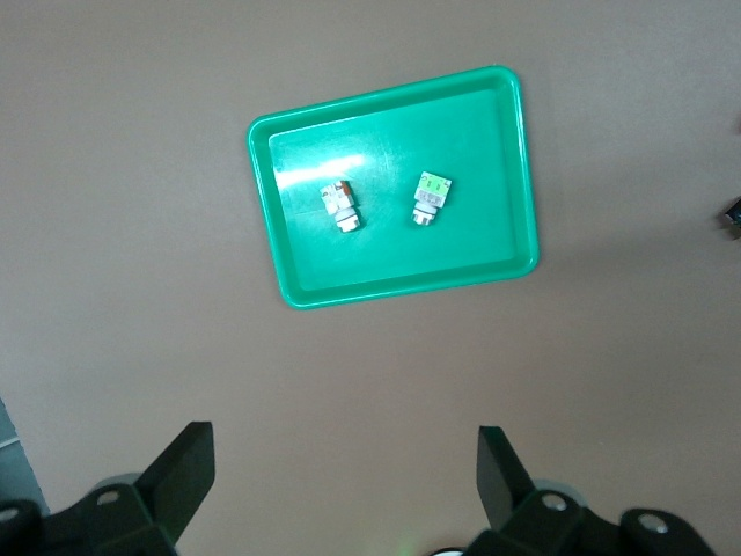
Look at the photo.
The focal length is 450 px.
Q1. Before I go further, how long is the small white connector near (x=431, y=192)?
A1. ~2.4 inches

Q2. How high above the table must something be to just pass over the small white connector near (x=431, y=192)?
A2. ~1.3 inches

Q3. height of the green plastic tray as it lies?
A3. ~0.9 inches

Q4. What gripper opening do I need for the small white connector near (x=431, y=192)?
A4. ~1.4 inches

